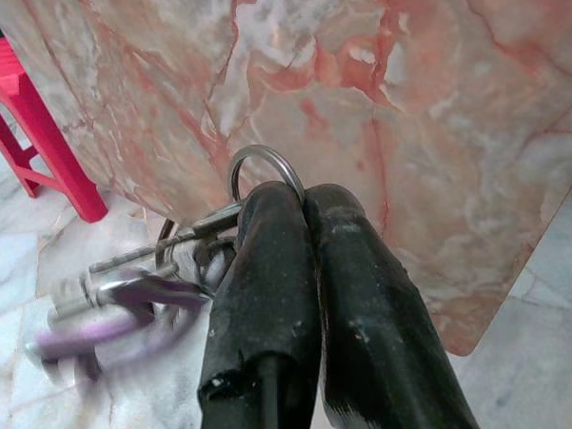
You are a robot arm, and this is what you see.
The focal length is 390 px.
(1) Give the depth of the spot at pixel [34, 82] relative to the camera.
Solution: 73.1 cm
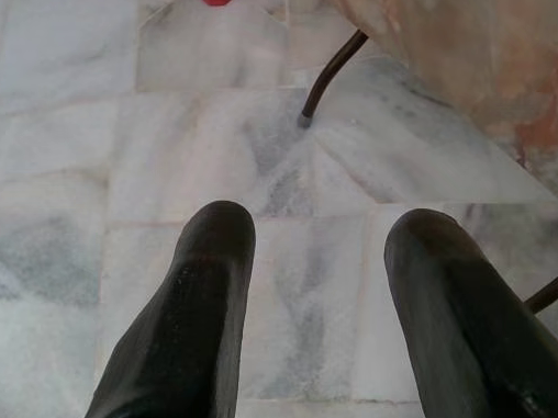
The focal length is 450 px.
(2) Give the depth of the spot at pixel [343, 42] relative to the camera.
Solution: 89.2 cm
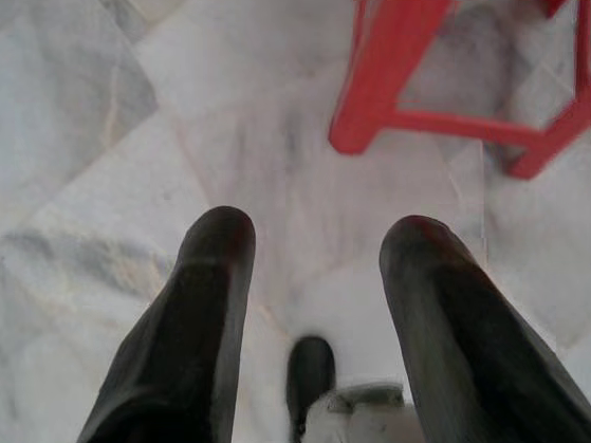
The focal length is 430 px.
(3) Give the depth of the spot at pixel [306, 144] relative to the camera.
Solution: 69.9 cm
